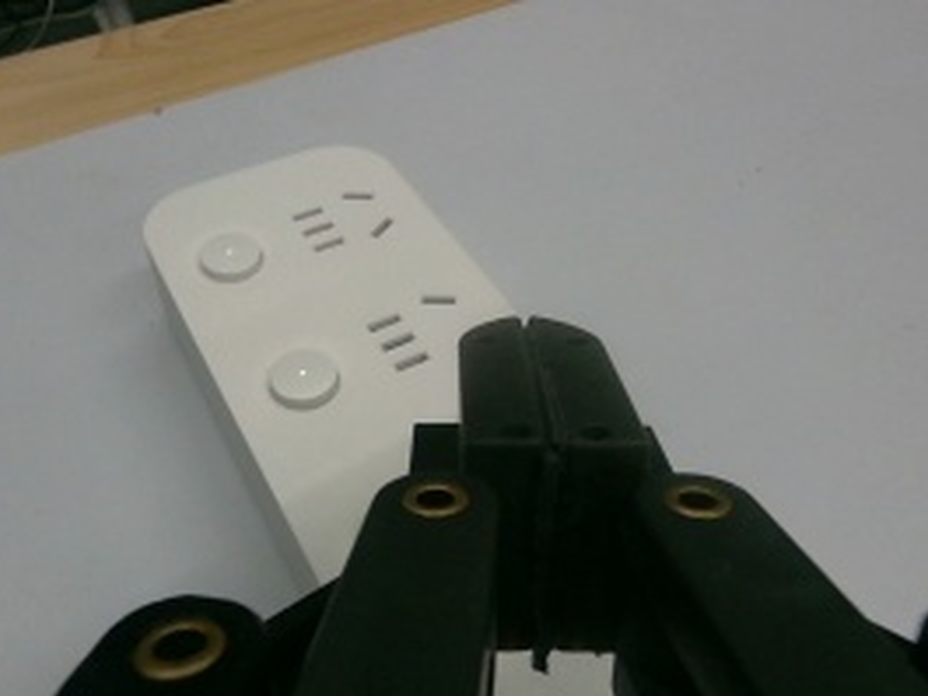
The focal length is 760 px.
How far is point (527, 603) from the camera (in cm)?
8.5
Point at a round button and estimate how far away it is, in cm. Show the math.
Pixel: (302, 375)
Endpoints: (267, 379), (337, 379)
Apparent span = 337 − 267 = 70 px
Physical span ≈ 1.5 cm
Distance from the camera = focal length × physical span ÷ apparent span = 760 × 1.5 ÷ 70 = 16.3 cm
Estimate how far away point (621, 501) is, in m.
0.082
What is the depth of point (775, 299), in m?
0.227
